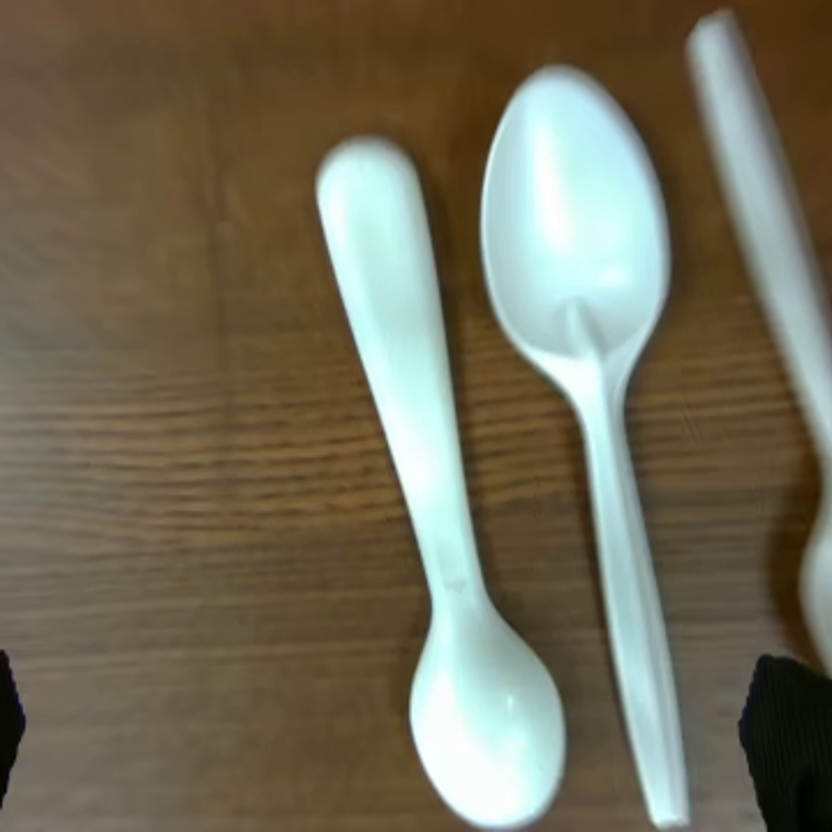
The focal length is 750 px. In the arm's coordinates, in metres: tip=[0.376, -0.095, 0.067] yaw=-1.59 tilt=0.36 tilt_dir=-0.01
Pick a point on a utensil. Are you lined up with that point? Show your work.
Utensil: pixel (486, 701)
Spot straight below the gripper: (382, 543)
Error right in the image ≈ 0.024 m
Error up in the image ≈ -0.035 m
Image right, in the arm's axes = (cos(yaw), sin(yaw)) = (cos(-1.59), sin(-1.59)) = (-0.019, -1.000)
Image up, in the arm's axes = (-sin(yaw), cos(yaw)) = (1.000, -0.019)
Move = error right × image right + error up × image up = 0.024 × (-0.019, -1.000) + (-0.035) × (1.000, -0.019) = (-0.035, -0.023) m
Goal = tip + move = (0.376, -0.095) + (-0.035, -0.023) = (0.341, -0.118) m
Length of the move = √((-0.035)² + (-0.023)²) = 0.042 m
Lined up (within 0.02 m)? 0.042 ≥ 0.02, so no
